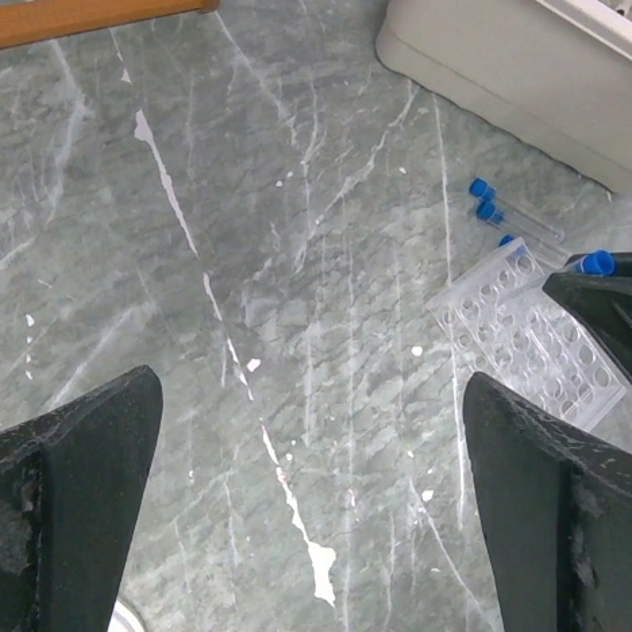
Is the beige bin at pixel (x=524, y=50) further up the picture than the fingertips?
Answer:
Yes.
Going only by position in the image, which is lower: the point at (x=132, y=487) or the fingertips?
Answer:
The point at (x=132, y=487).
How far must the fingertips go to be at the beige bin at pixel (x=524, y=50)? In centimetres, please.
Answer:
About 30.2 centimetres.
